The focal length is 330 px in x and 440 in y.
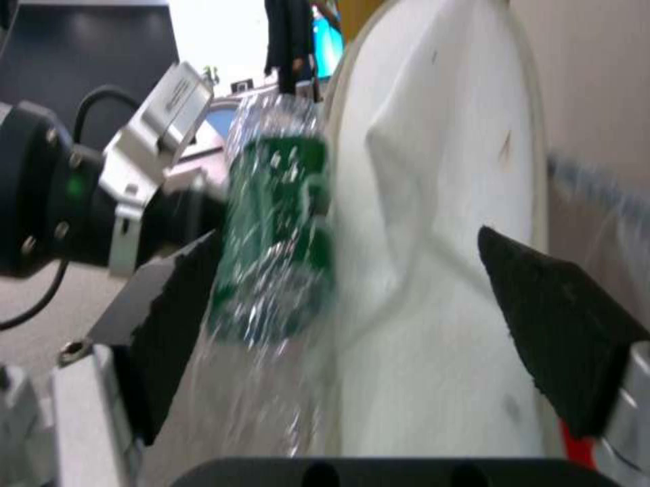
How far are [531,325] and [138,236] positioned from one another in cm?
16.8

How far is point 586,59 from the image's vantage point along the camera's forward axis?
2.256ft

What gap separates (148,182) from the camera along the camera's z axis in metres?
0.16

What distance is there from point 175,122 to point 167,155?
0.01 meters

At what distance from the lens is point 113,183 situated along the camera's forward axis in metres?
0.16

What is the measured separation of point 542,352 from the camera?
92 millimetres

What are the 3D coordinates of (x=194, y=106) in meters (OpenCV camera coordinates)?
(-0.073, -0.057, 0.182)

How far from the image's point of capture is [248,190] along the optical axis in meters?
0.16

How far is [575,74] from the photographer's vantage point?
0.71 metres

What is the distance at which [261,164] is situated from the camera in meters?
0.16

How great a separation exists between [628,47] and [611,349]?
83.4 cm

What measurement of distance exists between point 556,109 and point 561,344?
848mm

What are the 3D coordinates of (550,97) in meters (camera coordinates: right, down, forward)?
(0.517, -0.251, 0.749)

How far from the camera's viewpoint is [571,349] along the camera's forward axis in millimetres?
81

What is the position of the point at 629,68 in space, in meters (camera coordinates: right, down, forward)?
(0.601, -0.258, 0.645)

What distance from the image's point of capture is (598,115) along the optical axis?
69.6 cm
